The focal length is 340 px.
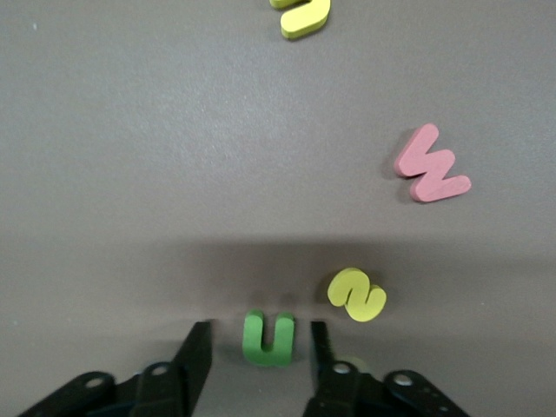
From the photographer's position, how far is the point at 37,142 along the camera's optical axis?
15.4 centimetres

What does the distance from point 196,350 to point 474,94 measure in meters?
0.17

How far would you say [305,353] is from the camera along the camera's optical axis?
163mm

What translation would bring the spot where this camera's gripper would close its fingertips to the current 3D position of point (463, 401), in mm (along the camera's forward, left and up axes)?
(2, -101, -32)

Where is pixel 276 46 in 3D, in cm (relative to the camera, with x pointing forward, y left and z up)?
(15.3, 0.2, 7.6)

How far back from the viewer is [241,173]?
0.16 m

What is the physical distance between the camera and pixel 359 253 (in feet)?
0.53

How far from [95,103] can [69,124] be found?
0.051 feet

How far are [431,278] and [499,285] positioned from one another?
34 mm

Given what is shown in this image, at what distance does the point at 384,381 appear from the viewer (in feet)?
0.35

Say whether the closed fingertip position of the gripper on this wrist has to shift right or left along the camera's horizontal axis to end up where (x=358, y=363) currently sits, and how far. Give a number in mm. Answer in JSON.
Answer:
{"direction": "right", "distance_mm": 48}

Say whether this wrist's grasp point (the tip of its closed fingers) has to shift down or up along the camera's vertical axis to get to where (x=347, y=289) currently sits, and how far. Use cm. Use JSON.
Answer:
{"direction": "up", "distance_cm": 2.7}

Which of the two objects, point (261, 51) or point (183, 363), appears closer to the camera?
point (183, 363)

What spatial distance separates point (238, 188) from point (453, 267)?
0.360ft

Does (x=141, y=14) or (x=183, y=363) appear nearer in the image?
(x=183, y=363)

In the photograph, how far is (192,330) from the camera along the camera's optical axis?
150 mm

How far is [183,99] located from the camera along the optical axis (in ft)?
0.51

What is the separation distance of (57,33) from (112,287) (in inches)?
4.68

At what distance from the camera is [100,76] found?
15.3 centimetres

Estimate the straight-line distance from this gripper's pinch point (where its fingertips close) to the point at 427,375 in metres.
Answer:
0.09

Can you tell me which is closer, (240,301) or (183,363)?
(183,363)

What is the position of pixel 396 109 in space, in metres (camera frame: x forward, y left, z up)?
(0.155, -0.054, 0.047)

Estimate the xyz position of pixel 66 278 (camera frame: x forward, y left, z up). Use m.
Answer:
(0.159, 0.102, -0.032)

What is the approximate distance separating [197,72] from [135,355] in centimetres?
13.8

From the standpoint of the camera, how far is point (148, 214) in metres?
0.16
